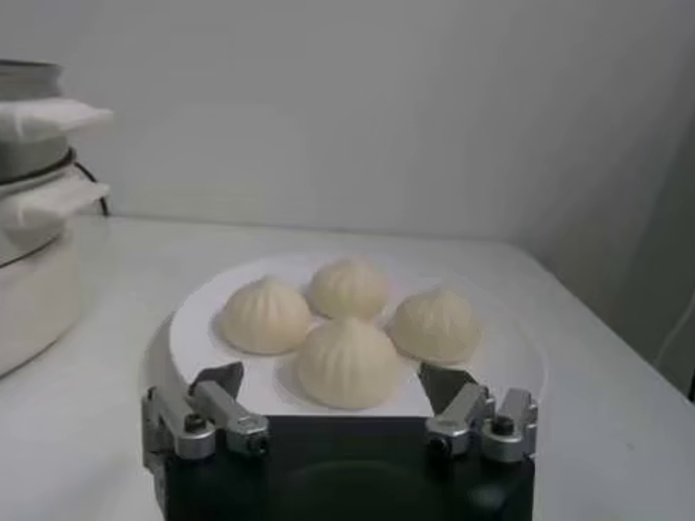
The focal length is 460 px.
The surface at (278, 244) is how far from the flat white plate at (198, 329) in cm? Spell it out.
Twenty-seven centimetres

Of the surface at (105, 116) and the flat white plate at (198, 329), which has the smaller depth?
The surface at (105, 116)

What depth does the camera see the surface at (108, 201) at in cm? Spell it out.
Sixty-seven centimetres

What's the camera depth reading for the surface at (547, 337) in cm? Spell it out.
Forty-nine centimetres

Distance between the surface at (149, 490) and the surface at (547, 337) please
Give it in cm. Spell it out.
Forty centimetres

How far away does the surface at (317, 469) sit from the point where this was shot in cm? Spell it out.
Thirteen centimetres

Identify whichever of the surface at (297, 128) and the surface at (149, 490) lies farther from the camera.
The surface at (297, 128)

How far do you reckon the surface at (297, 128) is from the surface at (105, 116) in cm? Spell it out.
Thirty-four centimetres

